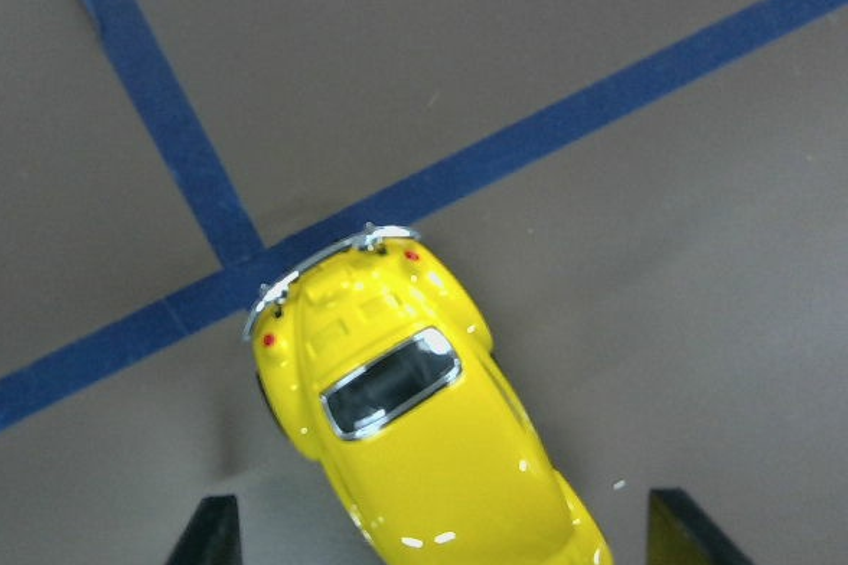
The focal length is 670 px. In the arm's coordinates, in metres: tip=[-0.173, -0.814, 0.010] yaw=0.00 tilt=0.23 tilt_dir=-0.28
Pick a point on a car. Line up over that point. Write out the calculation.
Car: pixel (381, 379)
Where the gripper would land: (438, 506)
Offset right in the picture ~ -0.019 m
Offset up in the picture ~ 0.043 m
Picture right, in the arm's axes = (cos(yaw), sin(yaw)) = (cos(0.00), sin(0.00)) = (1.000, 0.000)
Picture up, in the arm's axes = (-sin(yaw), cos(yaw)) = (0.000, 1.000)
Move = offset right * picture right + offset up * picture up = -0.019 * (1.000, 0.000) + 0.043 * (0.000, 1.000) = (-0.019, 0.043) m
Goal = tip + move = (-0.173, -0.814) + (-0.019, 0.043) = (-0.192, -0.771) m
Distance to move = sqrt((-0.019)**2 + 0.043**2) = 0.047 m
Lined up to begin with (within 0.02 m)? 0.047 >= 0.02, so no
